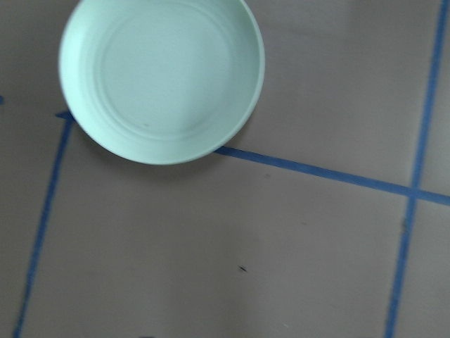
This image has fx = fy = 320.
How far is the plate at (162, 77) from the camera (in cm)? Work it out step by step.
Physical size ≈ 22.6 cm
Opposite edges: (60, 82), (262, 82)
Size in pixels = 262 - 60 = 202 px
Distance = focal length * physical size / size in pixels = 320 * 22.6 / 202 = 35.8 cm
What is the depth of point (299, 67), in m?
0.386
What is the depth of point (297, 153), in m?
0.378
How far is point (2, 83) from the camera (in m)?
0.405
